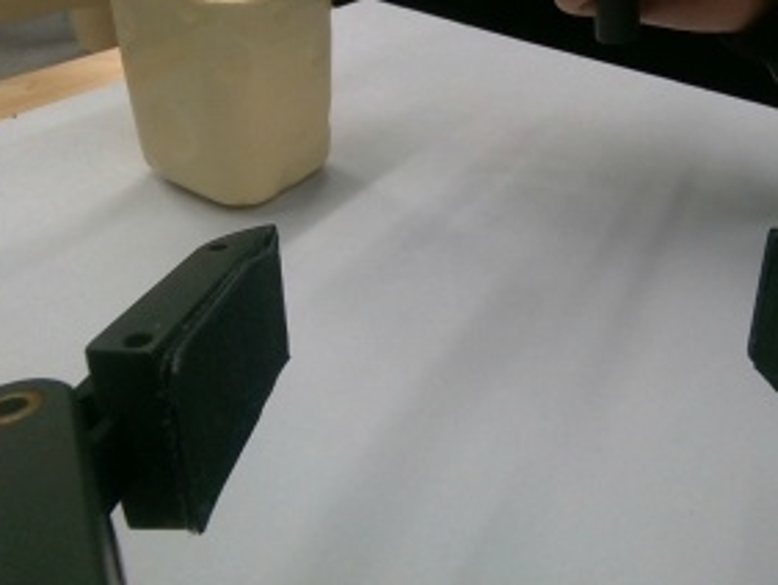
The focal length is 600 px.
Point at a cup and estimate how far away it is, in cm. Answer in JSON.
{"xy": [224, 28], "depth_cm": 25.8}
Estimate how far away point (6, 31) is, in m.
2.184
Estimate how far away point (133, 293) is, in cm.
26.6
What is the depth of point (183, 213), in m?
0.315
